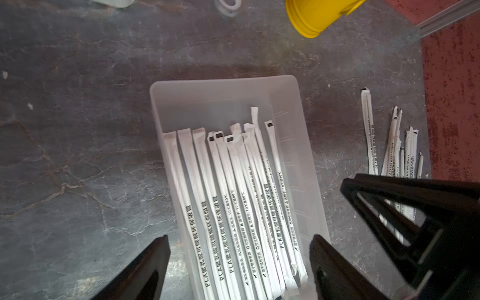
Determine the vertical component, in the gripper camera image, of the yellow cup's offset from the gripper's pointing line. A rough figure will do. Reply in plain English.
Seen from the wrist camera, the yellow cup sits off the gripper axis vertically, at 15 centimeters up.
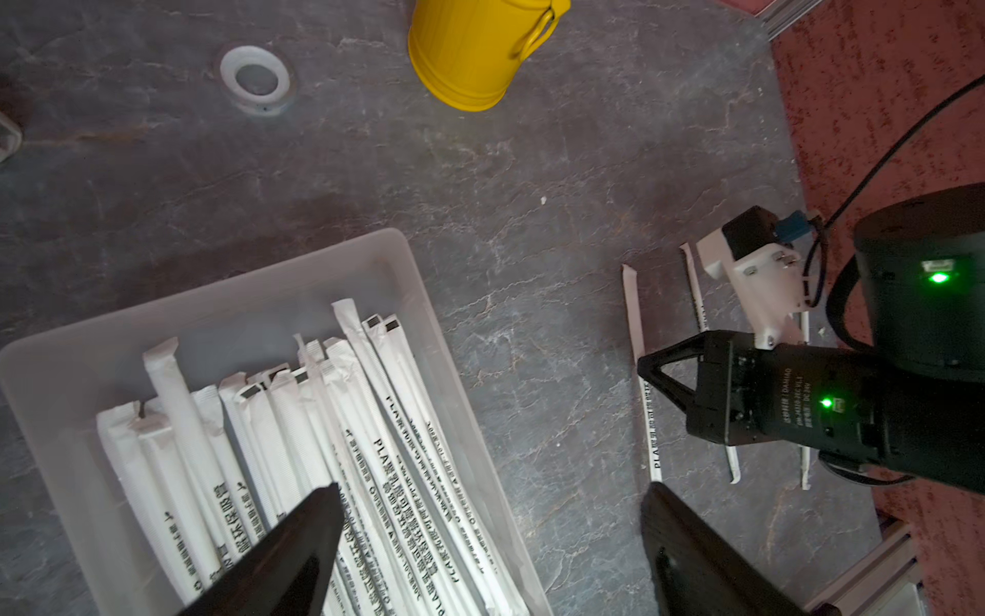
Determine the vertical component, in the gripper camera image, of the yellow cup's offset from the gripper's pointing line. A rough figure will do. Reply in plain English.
Seen from the wrist camera, the yellow cup sits off the gripper axis vertically, at 13 centimeters up.
